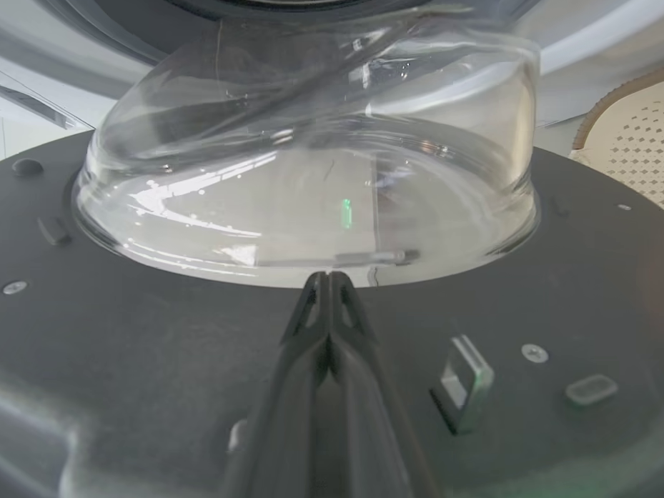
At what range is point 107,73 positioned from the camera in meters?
0.328

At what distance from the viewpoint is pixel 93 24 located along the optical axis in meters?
0.263

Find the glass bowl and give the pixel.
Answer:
[316,171]

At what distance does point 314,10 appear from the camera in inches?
14.59

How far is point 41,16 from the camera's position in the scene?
24.4 cm

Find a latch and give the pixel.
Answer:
(462, 383)

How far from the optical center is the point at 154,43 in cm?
29.9

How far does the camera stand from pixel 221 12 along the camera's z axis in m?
0.340

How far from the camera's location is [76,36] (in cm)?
27.1

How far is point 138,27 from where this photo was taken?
28.3cm

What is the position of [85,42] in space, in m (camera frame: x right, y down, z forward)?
(-0.200, -0.168, 0.280)
